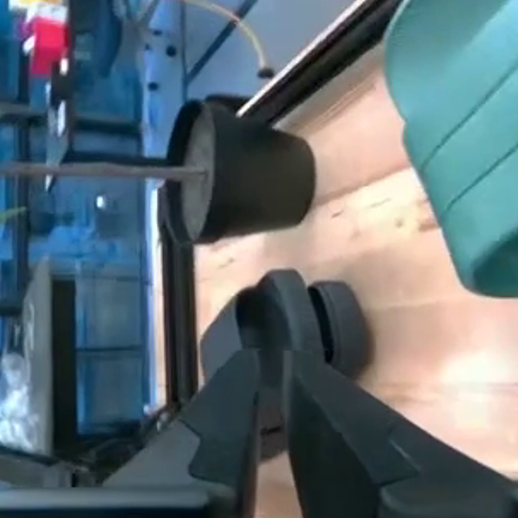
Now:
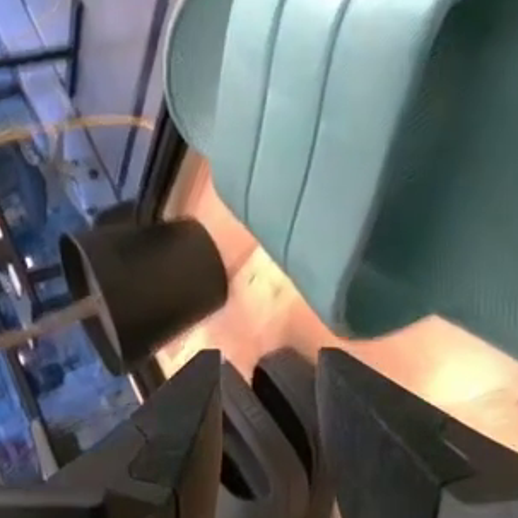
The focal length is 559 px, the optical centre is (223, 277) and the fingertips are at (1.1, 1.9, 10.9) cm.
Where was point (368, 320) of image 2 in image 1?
[488, 280]
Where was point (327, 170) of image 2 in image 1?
out of view
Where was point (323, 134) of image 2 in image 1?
out of view
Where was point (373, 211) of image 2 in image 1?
out of view
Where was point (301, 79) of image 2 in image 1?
out of view
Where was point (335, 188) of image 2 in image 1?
out of view
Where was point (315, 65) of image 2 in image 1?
out of view
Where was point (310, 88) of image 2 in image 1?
out of view
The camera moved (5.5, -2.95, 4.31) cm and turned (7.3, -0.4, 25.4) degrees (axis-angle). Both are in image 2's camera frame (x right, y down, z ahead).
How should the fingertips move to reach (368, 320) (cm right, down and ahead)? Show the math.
Same point in image 1: (488, 280)
Lens distortion: small
With the camera's turn undone = (488, 280) rotated by (-7.3, 0.4, -25.4) degrees = (483, 234)
Parallax in x = 483 − 368 = 115 px
Pixels from centre = 483 − 223 = 260 px
Depth = (focal length × move right − pixels from centre × move ahead) / parallax = (559 × 5.5 − 260 × 4.31) / 115 = (3074.5 − 1120.6) / 115 = 1953.9 / 115 = 17.0 cm
Right of the camera = (x − centre x) × depth / focal length = (368 − 223) × 17.0 / 559 = 4.4 cm
Down from the camera = (y − centre y) × depth / focal length = (320 − 277) × 17.0 / 559 = 1.3 cm
From the fingertips = (right, down, depth) − fingertips = (4.4, 1.3, 17.0) − (1.1, 1.9, 10.9) = (3.3, -0.6, 6.1) cm
Would closing now pinch that exact spot? no
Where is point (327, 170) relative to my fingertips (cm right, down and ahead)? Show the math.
Same point in image 1: out of view, so can't triangulate
Estimated depth ≈ 14.4 cm
Right of the camera = (x − centre x) × depth / focal length = (327 − 223) × 14.4 / 559 = 2.7 cm
Down from the camera = (y − centre y) × depth / focal length = (170 − 277) × 14.4 / 559 = -2.8 cm
From the fingertips = (right, down, depth) − fingertips = (2.7, -2.8, 14.4) − (1.1, 1.9, 10.9) = (1.6, -4.7, 3.5) cm
Would closing now pinch that exact spot? no
